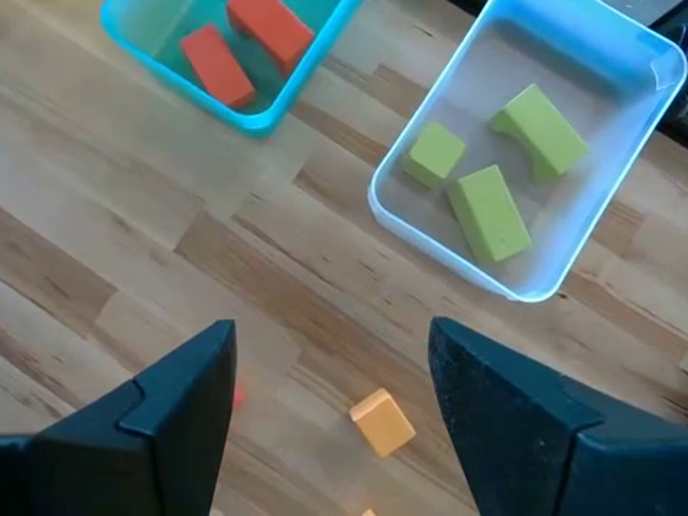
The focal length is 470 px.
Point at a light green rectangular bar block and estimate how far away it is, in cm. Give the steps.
Pixel: (484, 210)
Edge pixels: (470, 175), (507, 257)
Span in the image = sqrt((507 - 470)^2 + (257 - 175)^2) = 90 px
Physical span: about 6.0 cm
Depth = focal length * physical span / span in the image = 470 * 6.0 / 90 = 31.3 cm
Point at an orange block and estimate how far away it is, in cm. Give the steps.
Pixel: (218, 70)
Edge pixels: (195, 32), (241, 106)
Span in the image = sqrt((241 - 195)^2 + (106 - 32)^2) = 87 px
Physical span: about 6.3 cm
Depth = focal length * physical span / span in the image = 470 * 6.3 / 87 = 34.0 cm
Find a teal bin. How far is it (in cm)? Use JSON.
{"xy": [148, 22], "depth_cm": 33.8}
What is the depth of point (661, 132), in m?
0.35
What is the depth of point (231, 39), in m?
0.36
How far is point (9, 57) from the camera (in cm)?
35.8
